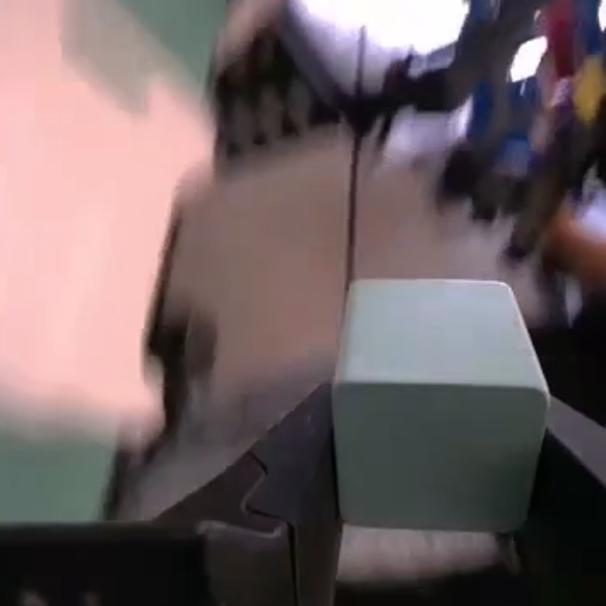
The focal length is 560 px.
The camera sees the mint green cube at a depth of 81 millimeters.
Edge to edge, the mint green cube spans 31 millimeters.
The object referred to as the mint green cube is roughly 46 millimeters long.
